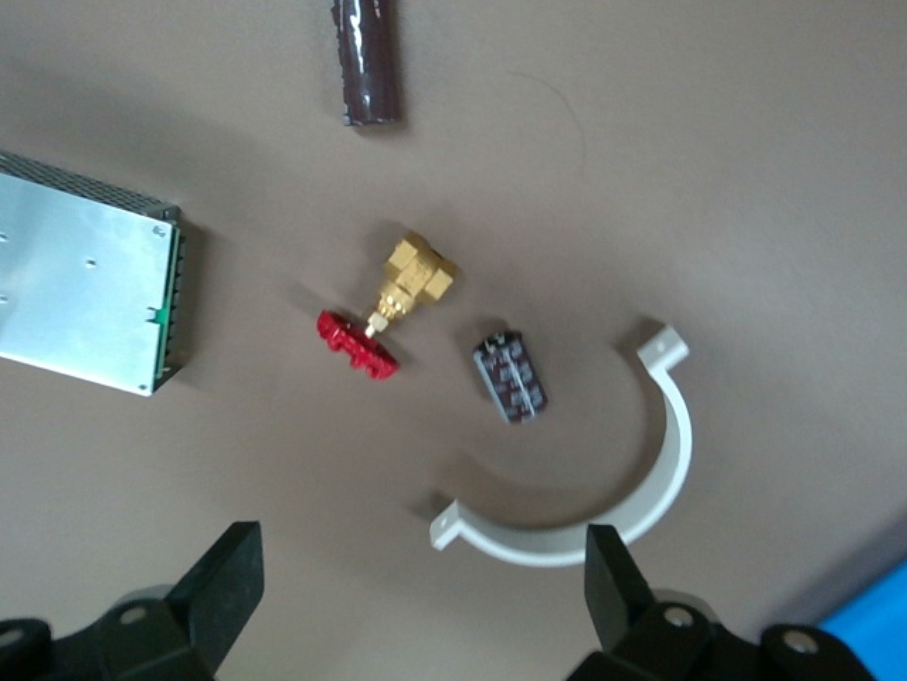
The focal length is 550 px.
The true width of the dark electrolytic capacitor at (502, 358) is 3 cm.
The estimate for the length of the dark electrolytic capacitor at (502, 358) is 5 cm.
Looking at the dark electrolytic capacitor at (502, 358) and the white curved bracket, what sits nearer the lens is the dark electrolytic capacitor.
